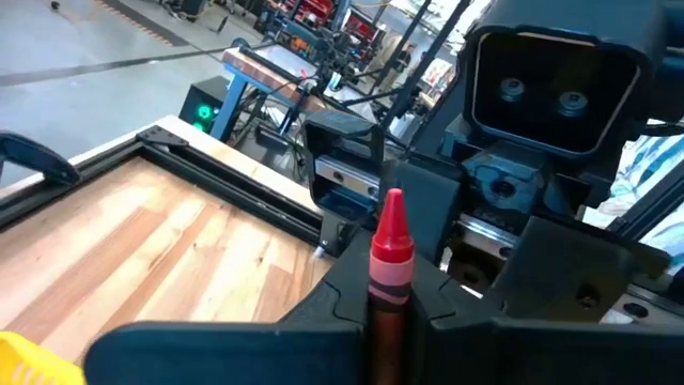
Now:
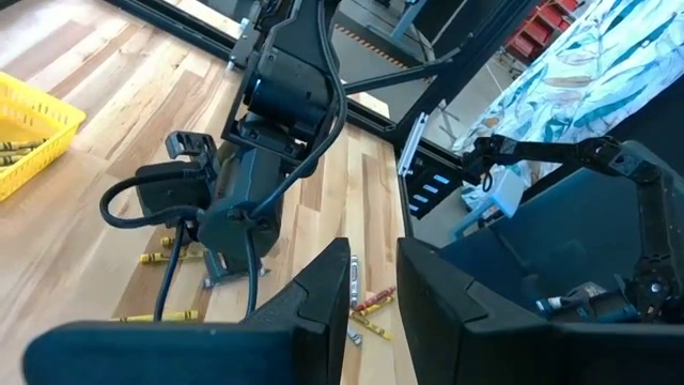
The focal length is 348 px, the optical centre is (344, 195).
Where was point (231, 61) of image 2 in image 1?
[320, 246]
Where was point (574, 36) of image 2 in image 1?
hidden
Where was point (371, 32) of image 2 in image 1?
hidden
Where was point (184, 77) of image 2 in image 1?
[270, 276]
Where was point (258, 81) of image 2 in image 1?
moved
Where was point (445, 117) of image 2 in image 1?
hidden
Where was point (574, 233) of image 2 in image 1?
out of view
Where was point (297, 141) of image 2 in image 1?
moved
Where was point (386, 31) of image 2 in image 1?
hidden
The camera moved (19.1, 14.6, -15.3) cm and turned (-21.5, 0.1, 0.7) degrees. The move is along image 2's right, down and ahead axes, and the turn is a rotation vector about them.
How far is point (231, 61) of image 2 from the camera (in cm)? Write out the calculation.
Same point in image 1: (320, 246)
Lens distortion: small
With the camera's turn undone = (320, 246) rotated by (21.5, -0.1, -0.7) degrees = (319, 114)
Disparity in x = 319 - 231 = 88 px
Pixels from centre = 319 - 344 = -25 px
Depth = (focal length × move right - pixels from centre × move ahead) / disparity = (348 × 19.1 - (-25) × (-15.3)) / 88 = (6646.8 - 382.5) / 88 = 6264.3 / 88 = 71.2 cm
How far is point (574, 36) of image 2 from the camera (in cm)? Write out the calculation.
Same point in image 1: hidden, so can't triangulate
Estimated depth ≈ 229.6 cm
